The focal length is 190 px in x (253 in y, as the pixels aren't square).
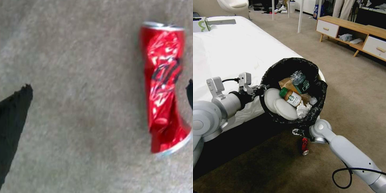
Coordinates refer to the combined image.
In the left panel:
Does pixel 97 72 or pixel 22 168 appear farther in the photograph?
pixel 22 168

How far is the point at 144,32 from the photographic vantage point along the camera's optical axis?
8.54 inches

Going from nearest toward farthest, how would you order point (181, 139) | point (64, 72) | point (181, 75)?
point (181, 139) < point (181, 75) < point (64, 72)

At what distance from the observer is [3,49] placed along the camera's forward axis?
320mm

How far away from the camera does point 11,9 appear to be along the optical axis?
12.11 inches

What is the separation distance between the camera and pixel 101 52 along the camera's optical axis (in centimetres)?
27.6

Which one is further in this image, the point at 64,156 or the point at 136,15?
the point at 64,156

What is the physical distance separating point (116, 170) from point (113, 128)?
0.159 feet

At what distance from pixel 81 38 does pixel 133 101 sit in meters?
0.103

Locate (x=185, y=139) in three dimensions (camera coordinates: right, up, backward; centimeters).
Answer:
(9.9, -3.5, -21.4)

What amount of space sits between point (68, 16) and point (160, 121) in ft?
0.564

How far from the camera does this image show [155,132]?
0.762ft

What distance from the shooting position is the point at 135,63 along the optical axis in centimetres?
26.5

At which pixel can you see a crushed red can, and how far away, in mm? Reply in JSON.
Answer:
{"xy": [164, 87], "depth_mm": 221}

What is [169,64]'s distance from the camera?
0.213 metres

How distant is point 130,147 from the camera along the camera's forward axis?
0.917 ft

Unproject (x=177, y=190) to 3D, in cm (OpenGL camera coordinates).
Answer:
(11.3, -9.9, -26.8)

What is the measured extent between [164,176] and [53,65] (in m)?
0.204
